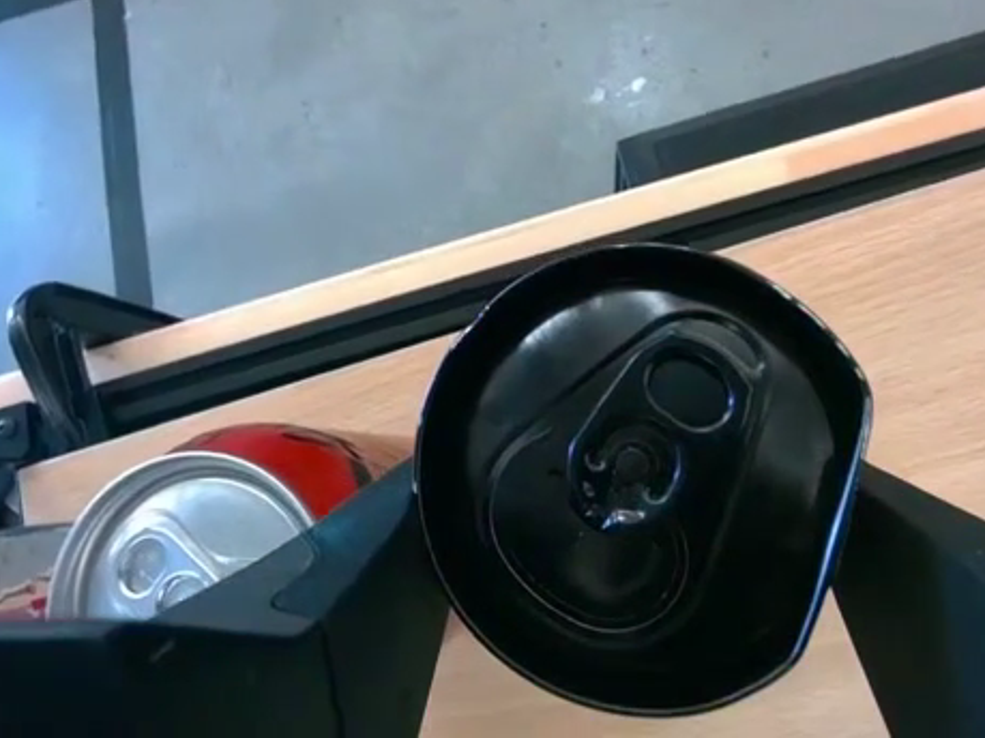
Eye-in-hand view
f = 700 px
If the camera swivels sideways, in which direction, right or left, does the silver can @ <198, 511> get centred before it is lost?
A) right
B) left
B) left
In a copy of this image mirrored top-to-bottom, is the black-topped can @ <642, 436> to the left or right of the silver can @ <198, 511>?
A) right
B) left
A) right
